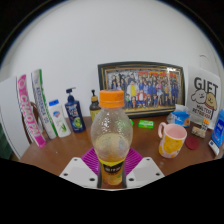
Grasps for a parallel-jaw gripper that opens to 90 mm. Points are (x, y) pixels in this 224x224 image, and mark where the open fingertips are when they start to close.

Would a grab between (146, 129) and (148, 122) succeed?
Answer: Yes

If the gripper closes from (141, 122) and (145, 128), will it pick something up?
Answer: Yes

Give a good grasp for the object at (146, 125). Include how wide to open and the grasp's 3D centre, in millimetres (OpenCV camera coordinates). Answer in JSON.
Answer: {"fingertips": [[138, 125], [154, 126]], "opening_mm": 90, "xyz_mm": [181, 78, 443]}

